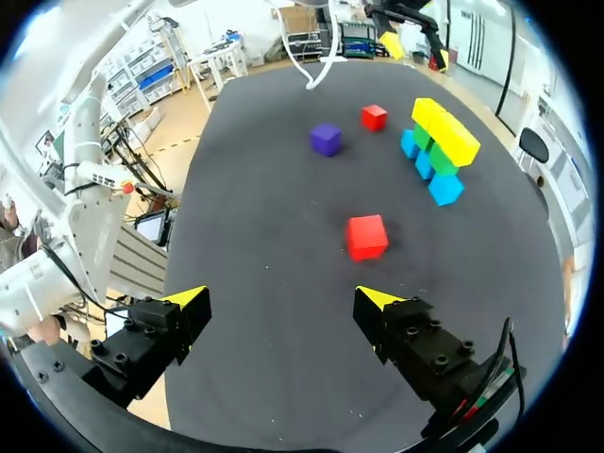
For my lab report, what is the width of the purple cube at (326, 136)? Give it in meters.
That'd be about 0.039 metres.
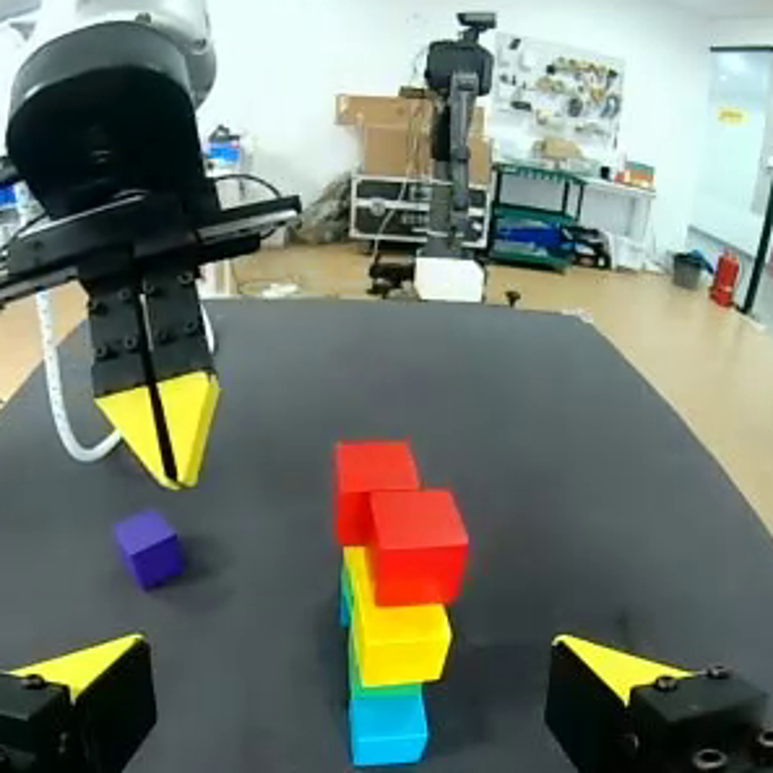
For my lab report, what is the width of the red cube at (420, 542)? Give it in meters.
That'd be about 0.033 metres.
